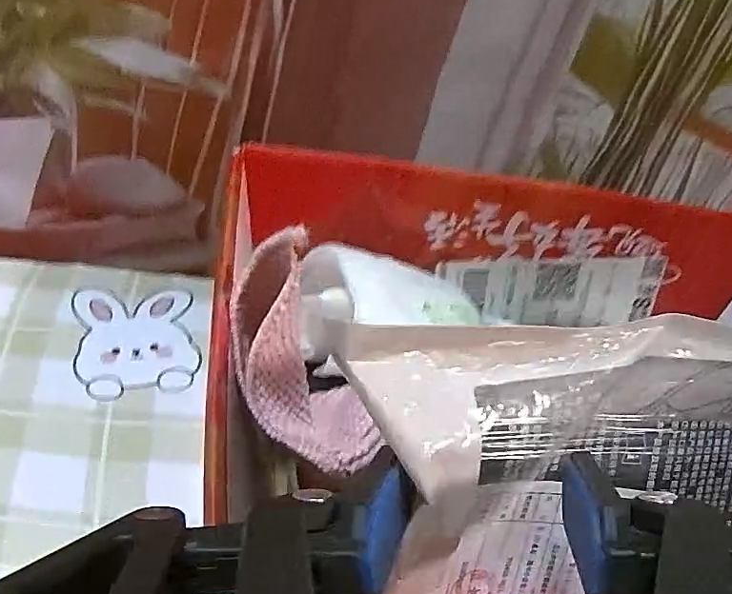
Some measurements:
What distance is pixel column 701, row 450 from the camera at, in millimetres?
Maybe 170 mm.
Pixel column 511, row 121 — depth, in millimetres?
About 502 mm from the camera.
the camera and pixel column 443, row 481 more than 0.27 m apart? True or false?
false
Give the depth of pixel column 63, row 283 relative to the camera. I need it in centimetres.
Maybe 41.2 cm.
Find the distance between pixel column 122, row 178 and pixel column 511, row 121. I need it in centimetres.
Estimated: 28.6 cm.
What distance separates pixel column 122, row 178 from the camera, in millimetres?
Somewhere near 477 mm.
